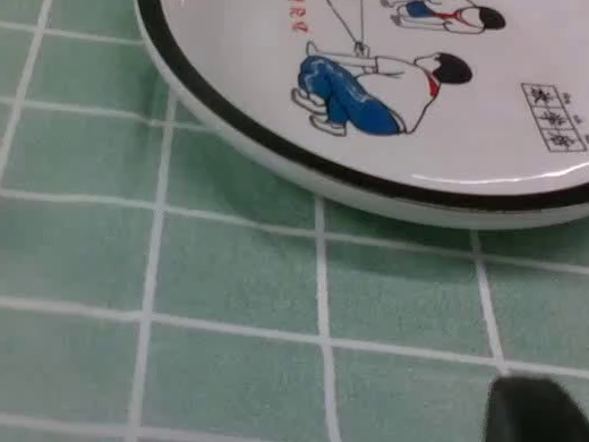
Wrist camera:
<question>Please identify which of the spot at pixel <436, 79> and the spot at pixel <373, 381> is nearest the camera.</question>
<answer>the spot at pixel <373, 381></answer>
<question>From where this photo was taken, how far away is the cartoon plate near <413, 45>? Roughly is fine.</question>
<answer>about 0.37 metres</answer>
